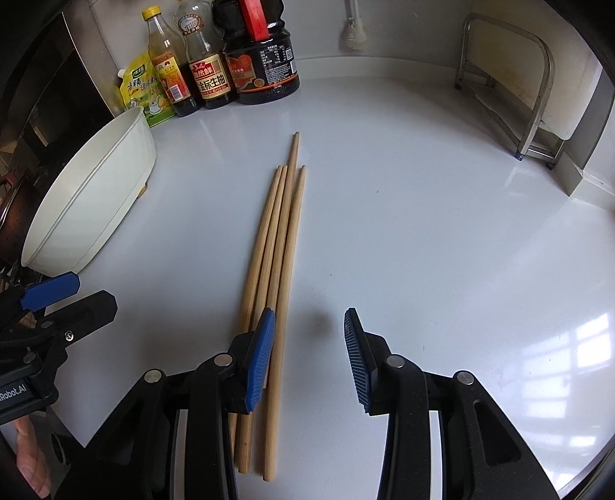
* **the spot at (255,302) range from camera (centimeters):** 14.8
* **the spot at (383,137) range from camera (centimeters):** 21.4
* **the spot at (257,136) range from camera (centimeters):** 24.3
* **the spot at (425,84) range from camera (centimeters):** 28.4
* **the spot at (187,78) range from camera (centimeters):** 27.1
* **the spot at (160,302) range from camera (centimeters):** 15.9
